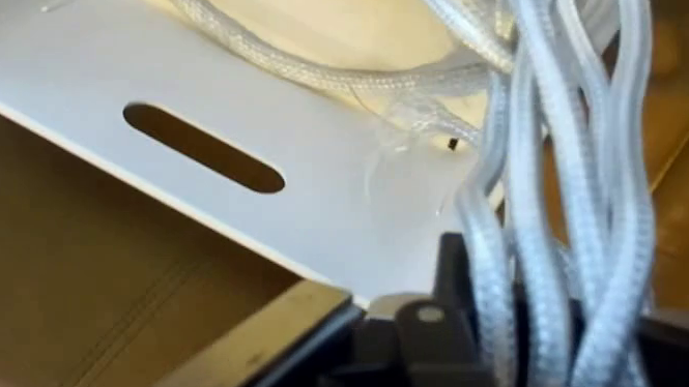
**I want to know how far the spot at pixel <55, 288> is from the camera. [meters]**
0.399 m.

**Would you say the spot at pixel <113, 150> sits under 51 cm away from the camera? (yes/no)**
Yes.

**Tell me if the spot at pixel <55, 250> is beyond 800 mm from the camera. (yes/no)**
No.

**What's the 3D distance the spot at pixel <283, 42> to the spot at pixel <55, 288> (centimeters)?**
20.5 cm.

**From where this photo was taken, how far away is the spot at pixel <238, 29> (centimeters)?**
48.5 cm.

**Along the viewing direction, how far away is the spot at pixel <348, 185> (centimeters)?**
44.1 cm.

